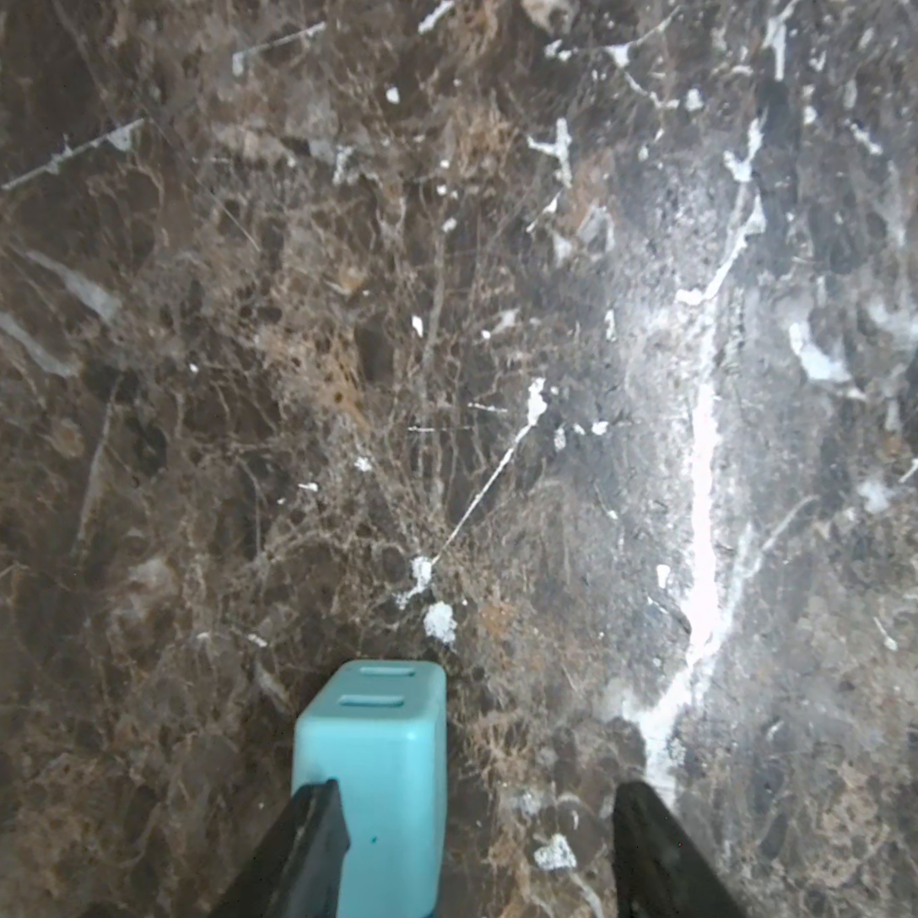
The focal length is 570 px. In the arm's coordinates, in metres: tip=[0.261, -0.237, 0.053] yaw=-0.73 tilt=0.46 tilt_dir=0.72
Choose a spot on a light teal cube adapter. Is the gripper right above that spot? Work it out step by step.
Light teal cube adapter: at (372, 729)
Going straight down, the gripper lands at: (464, 698)
Gap right in the picture ≈ -0.018 m
Gap up in the picture ≈ 0.011 m (as if seen from straight overhead; perspective puts the point's pixel below the landing spot)
Picture right, in the arm's axes = (cos(yaw), sin(yaw)) = (cos(-0.73), sin(-0.73)) = (0.745, -0.667)
Picture up, in the arm's axes = (-sin(yaw), cos(yaw)) = (0.667, 0.745)
Move = gap right · picture right + gap up · picture up = -0.018 · (0.745, -0.667) + 0.011 · (0.667, 0.745) = (-0.006, 0.020) m
New position = tip + move = (0.261, -0.237) + (-0.006, 0.020) = (0.255, -0.217) m
Distance to move = √((-0.006)² + 0.020²) = 0.021 m
Lined up (within 0.02 m)? 0.021 ≥ 0.02, so no
